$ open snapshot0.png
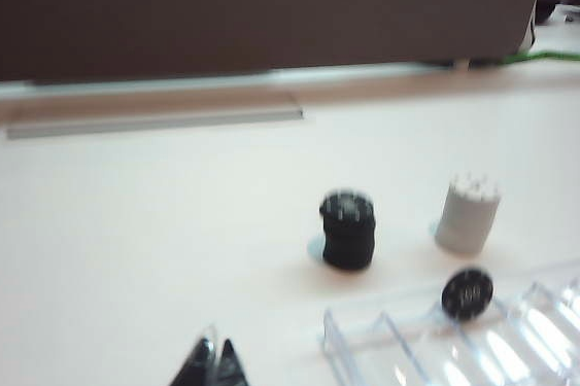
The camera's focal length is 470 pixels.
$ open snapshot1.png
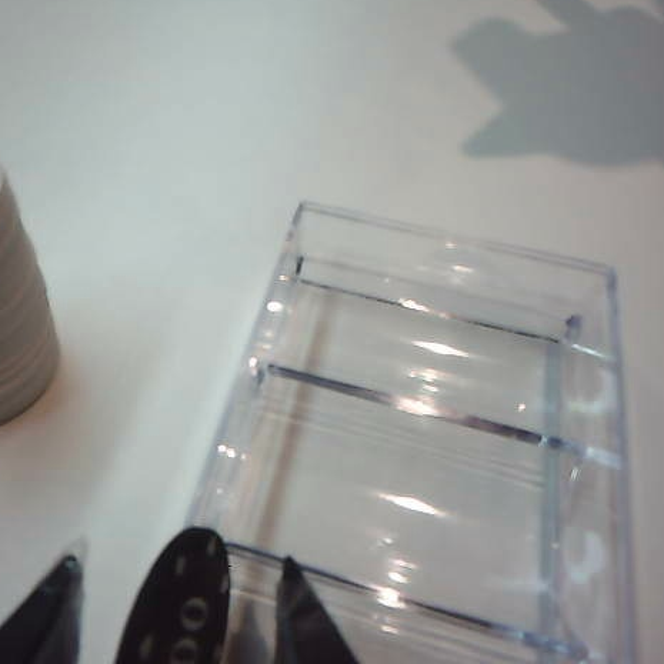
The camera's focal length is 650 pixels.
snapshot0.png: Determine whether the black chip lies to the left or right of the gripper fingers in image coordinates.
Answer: right
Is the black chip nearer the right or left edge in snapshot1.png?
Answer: left
